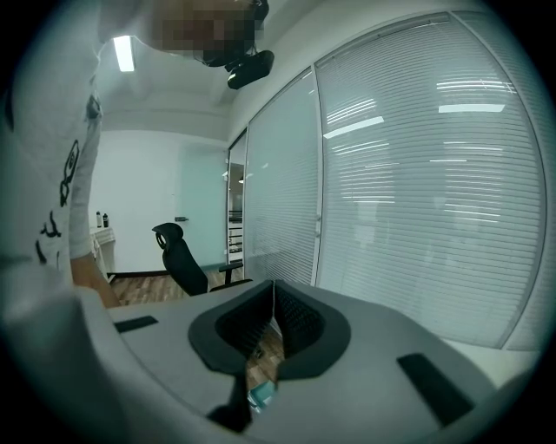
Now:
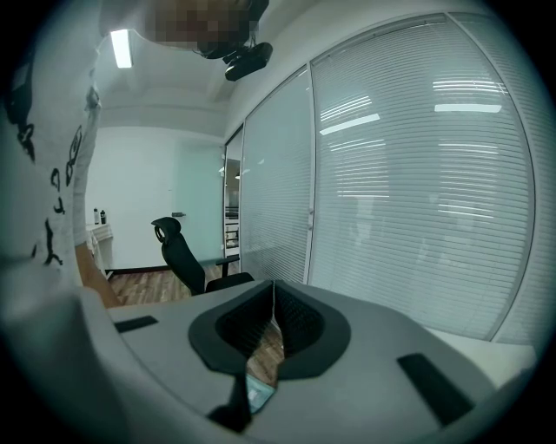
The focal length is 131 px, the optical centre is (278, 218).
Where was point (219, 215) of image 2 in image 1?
[222, 219]
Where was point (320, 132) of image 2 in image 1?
[324, 135]
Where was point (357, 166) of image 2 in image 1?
[365, 170]
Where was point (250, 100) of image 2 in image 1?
[253, 104]
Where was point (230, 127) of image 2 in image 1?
[234, 131]
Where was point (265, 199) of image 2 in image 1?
[269, 204]
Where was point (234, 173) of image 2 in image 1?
[237, 178]
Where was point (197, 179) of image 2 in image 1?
[200, 184]
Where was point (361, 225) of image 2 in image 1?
[366, 230]
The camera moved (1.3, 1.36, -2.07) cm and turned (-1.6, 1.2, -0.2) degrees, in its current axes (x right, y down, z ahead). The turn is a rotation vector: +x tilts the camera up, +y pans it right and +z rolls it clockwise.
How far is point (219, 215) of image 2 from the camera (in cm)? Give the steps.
Match in image 1: (222, 219)
Lens distortion: small
With the camera's turn undone = (222, 219) rotated by (1.6, -1.2, 0.2) degrees = (219, 215)
Disparity in x = 219 - 219 = 0 px, too small to triangulate
Estimated depth ≈ 226.2 cm
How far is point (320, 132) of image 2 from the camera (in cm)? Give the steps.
Match in image 1: (324, 135)
Lens distortion: too large to triangulate
Estimated depth ≈ 68.0 cm
